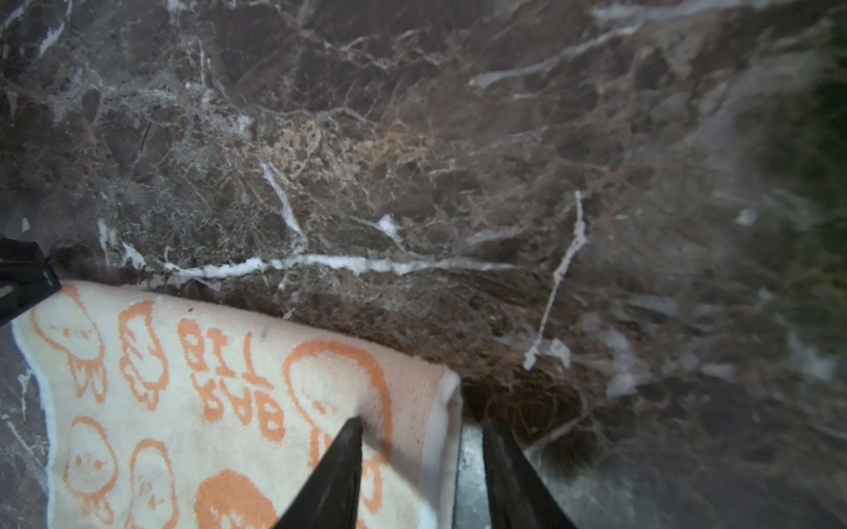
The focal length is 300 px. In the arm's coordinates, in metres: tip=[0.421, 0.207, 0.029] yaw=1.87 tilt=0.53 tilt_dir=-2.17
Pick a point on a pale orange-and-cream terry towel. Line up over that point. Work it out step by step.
Pale orange-and-cream terry towel: pixel (198, 401)
Spot straight below the gripper: (420, 429)
Error right in the picture ~ -0.115 m
Error up in the picture ~ -0.013 m (measured in the arm's xy plane; from this camera angle, the point appears above the landing spot)
Picture right, in the arm's axes = (cos(yaw), sin(yaw)) = (cos(1.87), sin(1.87)) = (-0.295, 0.956)
Picture up, in the arm's axes = (-sin(yaw), cos(yaw)) = (-0.956, -0.295)
Move = error right * picture right + error up * picture up = -0.115 * (-0.295, 0.956) + (-0.013) * (-0.956, -0.295) = (0.046, -0.106) m
New position = tip + move = (0.421, 0.207) + (0.046, -0.106) = (0.467, 0.101) m
Length of the move = sqrt(0.046**2 + (-0.106)**2) = 0.116 m
Lined up before the move (within 0.02 m)? 0.116 >= 0.02, so no
